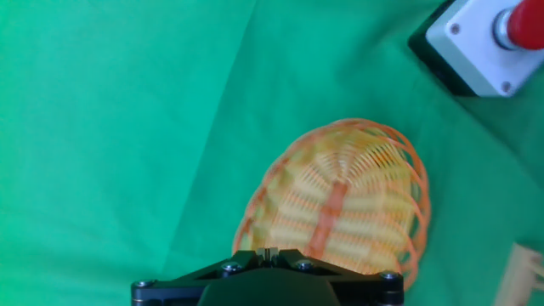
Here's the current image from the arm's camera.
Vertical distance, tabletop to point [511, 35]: 9 cm
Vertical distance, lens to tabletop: 33 cm
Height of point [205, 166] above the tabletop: 0 cm
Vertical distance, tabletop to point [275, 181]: 3 cm
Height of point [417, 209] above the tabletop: 3 cm
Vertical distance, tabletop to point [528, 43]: 9 cm
